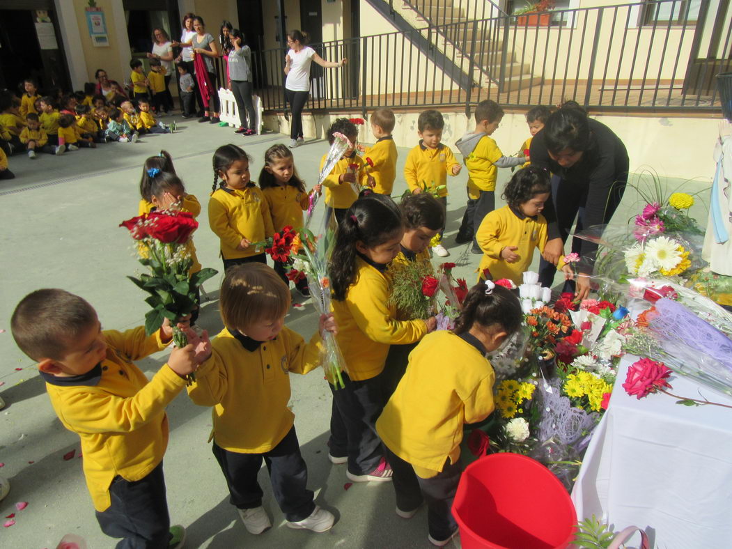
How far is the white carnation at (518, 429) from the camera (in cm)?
225.6
